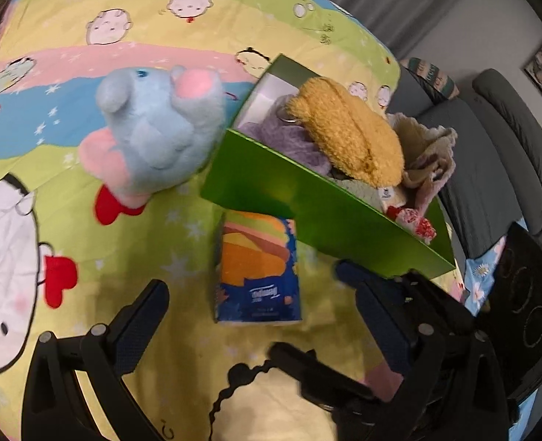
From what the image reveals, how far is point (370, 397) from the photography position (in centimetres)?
6.5

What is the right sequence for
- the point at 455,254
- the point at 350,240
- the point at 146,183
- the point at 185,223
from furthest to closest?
the point at 455,254 → the point at 350,240 → the point at 185,223 → the point at 146,183

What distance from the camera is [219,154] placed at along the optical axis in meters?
0.12

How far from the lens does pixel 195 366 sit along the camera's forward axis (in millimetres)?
107

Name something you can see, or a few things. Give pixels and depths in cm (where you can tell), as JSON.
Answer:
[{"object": "cartoon bedsheet", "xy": [63, 234]}, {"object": "beige knitted cloth", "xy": [430, 150], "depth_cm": 16.1}, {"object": "purple fluffy cloth", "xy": [291, 139], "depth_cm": 15.6}, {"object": "green box", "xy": [302, 194], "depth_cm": 13.9}, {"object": "blue elephant plush", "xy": [155, 131], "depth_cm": 10.7}, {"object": "yellow plush", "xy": [349, 131], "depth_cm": 14.4}]

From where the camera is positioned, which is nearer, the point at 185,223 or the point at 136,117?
the point at 136,117

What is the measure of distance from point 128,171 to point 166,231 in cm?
4.9

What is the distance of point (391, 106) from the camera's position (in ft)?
2.05

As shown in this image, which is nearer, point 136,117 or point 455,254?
point 136,117

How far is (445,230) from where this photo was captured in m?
0.21

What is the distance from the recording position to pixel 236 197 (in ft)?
0.51

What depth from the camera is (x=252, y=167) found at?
0.13 metres

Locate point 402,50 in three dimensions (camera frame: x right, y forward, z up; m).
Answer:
(0.764, 0.844, 0.968)

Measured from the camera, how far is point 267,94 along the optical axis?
267 mm

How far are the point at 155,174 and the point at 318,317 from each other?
0.502 feet

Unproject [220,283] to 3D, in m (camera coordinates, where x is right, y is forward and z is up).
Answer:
(-0.028, 0.120, -0.035)

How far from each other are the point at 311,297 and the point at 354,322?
51 mm

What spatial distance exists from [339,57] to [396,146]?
0.38m
